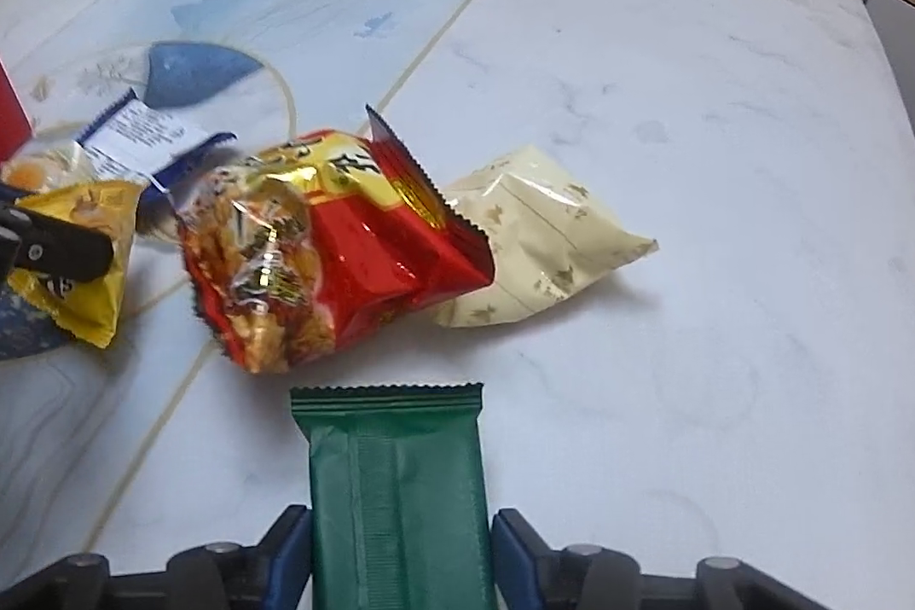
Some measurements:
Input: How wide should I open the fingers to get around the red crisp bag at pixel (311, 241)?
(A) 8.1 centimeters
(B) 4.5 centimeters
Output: (A)
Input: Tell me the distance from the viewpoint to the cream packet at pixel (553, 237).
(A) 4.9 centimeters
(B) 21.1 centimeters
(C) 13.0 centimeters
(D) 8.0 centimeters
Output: (B)
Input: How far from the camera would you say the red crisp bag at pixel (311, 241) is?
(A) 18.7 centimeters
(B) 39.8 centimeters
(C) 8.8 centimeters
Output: (A)
